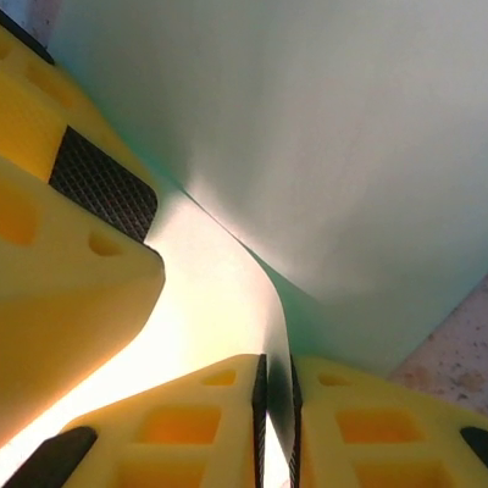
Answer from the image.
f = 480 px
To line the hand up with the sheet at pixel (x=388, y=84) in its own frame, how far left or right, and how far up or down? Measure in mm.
17 mm to the right; 55 mm up
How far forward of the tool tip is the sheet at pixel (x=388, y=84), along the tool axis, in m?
0.007 m
